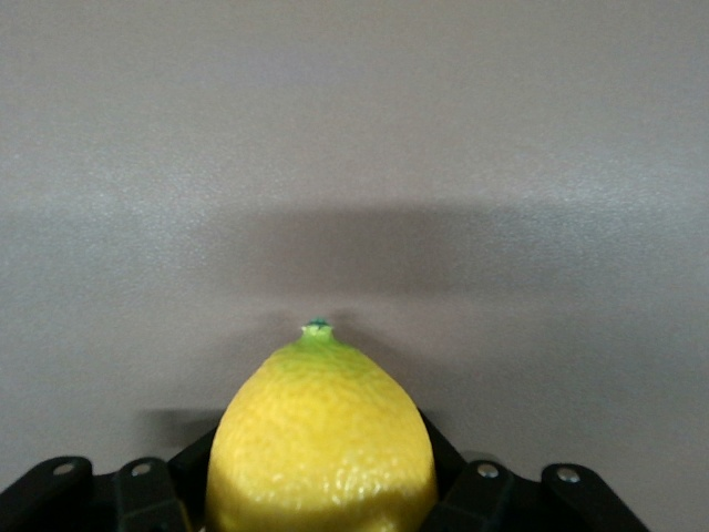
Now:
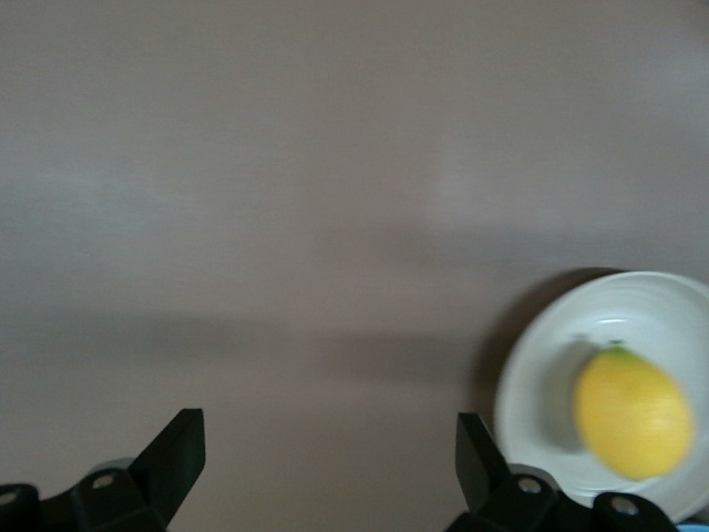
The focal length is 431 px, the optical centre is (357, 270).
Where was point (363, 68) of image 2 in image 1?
out of view
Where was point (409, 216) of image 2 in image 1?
out of view
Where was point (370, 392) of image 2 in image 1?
out of view
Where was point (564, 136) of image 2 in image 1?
out of view
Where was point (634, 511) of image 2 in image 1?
on the gripper
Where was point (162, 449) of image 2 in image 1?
on the gripper
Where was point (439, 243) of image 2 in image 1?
out of view
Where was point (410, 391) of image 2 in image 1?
out of view
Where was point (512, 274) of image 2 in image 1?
out of view
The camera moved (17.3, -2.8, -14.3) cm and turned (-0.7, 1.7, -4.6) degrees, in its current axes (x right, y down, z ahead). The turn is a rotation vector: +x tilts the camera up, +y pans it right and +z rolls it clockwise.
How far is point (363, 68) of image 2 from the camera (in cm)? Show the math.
Match in image 1: out of view, so can't triangulate
Depth ≈ 28.7 cm
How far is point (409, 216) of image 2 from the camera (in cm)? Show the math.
Match in image 1: out of view, so can't triangulate
Depth ≈ 30.1 cm
